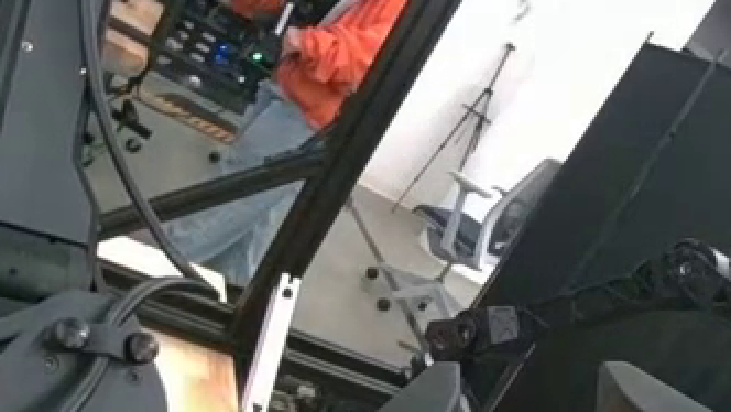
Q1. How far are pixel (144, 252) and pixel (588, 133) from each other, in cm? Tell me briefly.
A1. Going straight from pixel (144, 252) to pixel (588, 133) covers 270.8 cm.

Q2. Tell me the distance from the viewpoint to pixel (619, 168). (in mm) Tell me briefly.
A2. Pixel (619, 168) appears at a camera distance of 2921 mm.

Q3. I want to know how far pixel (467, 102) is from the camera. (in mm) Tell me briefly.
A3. The estimated depth of pixel (467, 102) from the camera is 4239 mm.

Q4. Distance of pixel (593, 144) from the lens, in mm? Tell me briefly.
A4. The distance between the lens and pixel (593, 144) is 3145 mm.

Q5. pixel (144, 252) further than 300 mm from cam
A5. Yes.

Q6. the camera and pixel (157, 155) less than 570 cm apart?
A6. Yes.

